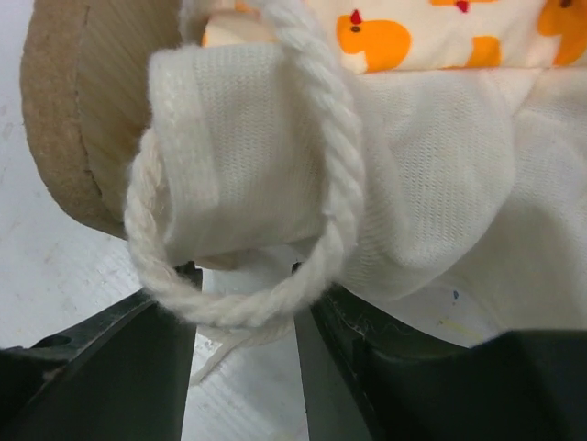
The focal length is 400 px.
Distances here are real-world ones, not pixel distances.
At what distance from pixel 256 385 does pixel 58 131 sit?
0.517ft

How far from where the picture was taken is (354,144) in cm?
7.5

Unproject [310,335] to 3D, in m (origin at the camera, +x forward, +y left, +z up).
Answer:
(0.105, -0.004, -0.030)

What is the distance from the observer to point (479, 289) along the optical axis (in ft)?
0.619

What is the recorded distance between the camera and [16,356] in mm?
35

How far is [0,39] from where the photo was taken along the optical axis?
255mm

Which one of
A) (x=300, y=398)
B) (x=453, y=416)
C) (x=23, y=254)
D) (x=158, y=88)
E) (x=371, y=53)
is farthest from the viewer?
(x=23, y=254)

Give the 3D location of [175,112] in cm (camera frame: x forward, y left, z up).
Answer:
(7.1, 2.2, 2.0)

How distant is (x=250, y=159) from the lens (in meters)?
0.078

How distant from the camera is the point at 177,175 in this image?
0.074m

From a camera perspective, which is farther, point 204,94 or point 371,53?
point 371,53

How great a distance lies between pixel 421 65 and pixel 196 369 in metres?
0.171

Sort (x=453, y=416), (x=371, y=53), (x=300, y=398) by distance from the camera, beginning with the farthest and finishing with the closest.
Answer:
(x=300, y=398), (x=371, y=53), (x=453, y=416)

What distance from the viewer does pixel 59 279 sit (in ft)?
0.706

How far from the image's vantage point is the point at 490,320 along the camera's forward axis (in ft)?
0.644

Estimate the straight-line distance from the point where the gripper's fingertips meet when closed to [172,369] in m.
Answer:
0.056

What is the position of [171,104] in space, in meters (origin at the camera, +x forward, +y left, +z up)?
(0.071, 0.022, 0.021)

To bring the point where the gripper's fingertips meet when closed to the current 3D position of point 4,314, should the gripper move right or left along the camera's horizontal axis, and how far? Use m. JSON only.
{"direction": "left", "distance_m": 0.149}

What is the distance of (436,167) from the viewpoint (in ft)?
0.338

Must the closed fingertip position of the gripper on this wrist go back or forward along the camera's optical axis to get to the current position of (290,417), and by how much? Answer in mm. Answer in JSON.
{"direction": "forward", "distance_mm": 45}

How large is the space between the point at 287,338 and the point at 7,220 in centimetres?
18.3

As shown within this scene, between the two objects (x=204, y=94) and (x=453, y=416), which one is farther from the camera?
(x=204, y=94)

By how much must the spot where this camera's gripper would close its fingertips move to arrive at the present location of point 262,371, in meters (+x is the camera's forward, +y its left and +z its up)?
(0.050, -0.003, -0.057)

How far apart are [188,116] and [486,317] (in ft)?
0.587

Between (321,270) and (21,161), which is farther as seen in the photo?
(21,161)

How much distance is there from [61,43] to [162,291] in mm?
55

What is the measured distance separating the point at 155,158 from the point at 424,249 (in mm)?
70
